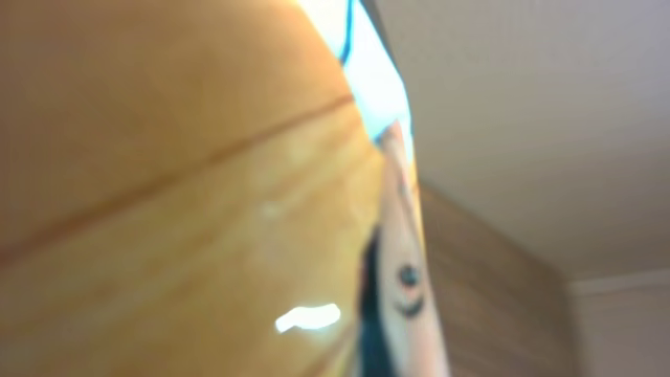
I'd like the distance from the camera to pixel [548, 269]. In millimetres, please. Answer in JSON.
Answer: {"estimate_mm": 713}
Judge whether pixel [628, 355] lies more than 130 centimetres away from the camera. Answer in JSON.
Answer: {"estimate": false}
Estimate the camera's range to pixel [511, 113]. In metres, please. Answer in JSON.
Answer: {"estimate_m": 0.419}
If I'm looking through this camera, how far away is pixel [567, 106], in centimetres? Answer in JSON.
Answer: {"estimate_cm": 39.6}
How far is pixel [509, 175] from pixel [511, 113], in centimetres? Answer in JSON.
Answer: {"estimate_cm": 12.3}
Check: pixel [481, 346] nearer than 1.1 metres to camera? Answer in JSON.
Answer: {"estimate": true}
